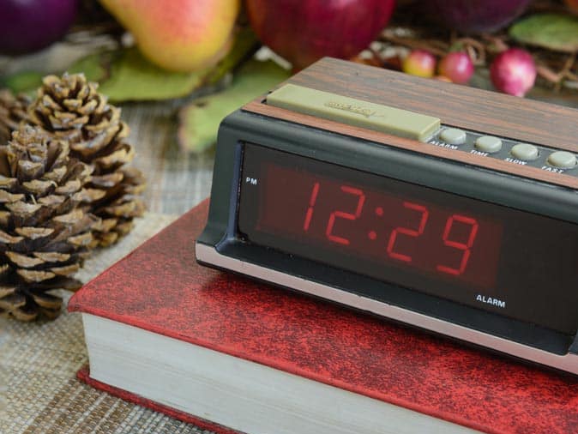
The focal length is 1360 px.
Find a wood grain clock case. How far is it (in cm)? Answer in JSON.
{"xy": [453, 209], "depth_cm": 47.2}
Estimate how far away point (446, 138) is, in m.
0.483
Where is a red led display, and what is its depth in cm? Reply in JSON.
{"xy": [379, 225], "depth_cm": 48.6}
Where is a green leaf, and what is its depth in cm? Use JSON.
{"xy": [225, 103], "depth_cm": 71.6}
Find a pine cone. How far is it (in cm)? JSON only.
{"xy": [94, 149], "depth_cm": 59.1}
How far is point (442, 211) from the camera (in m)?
0.474
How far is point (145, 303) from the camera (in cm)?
49.8
